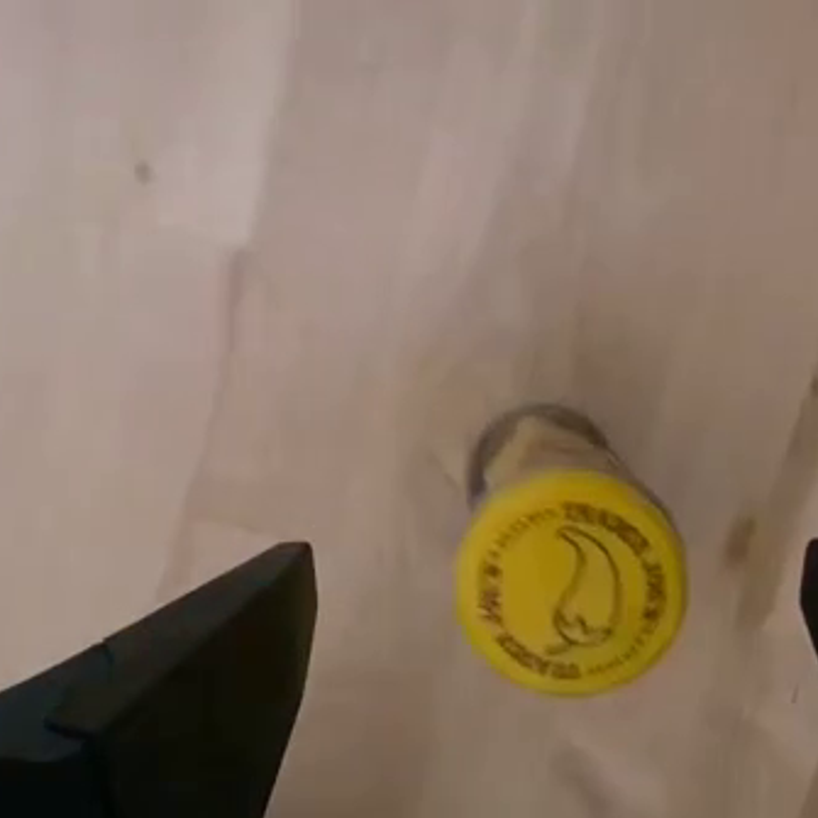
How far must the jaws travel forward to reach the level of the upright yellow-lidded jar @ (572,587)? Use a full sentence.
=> In the pointing direction, the distance still to close between the jaws and the upright yellow-lidded jar @ (572,587) is 4.3 cm.
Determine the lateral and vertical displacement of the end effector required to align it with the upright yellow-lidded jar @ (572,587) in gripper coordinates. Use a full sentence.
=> To center the upright yellow-lidded jar @ (572,587) on the tool axis, the gripper moves 0.9 cm right and 2.5 cm down.
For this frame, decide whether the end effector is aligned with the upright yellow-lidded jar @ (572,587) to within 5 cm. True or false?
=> true
